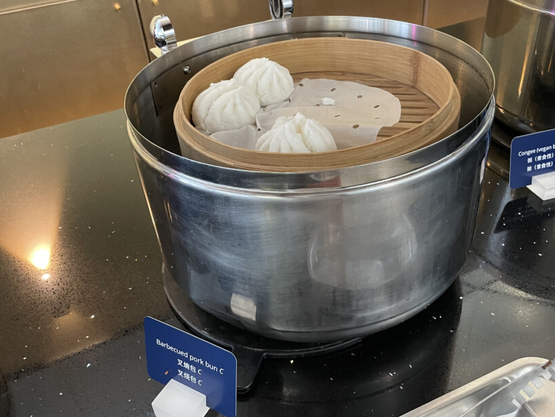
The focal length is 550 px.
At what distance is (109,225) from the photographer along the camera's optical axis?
847 millimetres

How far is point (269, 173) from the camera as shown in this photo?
46 centimetres

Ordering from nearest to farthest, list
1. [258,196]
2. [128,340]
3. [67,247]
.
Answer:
1. [258,196]
2. [128,340]
3. [67,247]

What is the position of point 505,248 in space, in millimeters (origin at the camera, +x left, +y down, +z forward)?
(-314, 55, 755)

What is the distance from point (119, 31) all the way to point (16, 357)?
1.77m

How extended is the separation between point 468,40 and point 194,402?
3.65 ft

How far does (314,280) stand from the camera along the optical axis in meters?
0.51

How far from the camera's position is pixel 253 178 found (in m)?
0.46

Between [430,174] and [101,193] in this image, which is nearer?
[430,174]

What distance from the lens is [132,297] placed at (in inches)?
28.6

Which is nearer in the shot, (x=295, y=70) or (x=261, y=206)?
(x=261, y=206)

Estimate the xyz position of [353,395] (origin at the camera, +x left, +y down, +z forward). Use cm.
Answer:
(-8, 20, 59)

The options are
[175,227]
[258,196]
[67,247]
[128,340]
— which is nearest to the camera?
[258,196]

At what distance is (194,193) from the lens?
0.50 m

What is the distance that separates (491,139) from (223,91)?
0.56 m

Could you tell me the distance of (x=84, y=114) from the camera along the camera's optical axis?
2.31 m

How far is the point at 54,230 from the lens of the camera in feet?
2.76

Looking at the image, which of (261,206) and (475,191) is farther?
(475,191)

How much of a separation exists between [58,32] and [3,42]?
19cm

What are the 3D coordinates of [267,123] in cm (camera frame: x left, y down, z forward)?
(1, -10, 66)

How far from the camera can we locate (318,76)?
740mm

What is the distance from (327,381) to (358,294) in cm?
13

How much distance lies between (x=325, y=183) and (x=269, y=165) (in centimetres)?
7
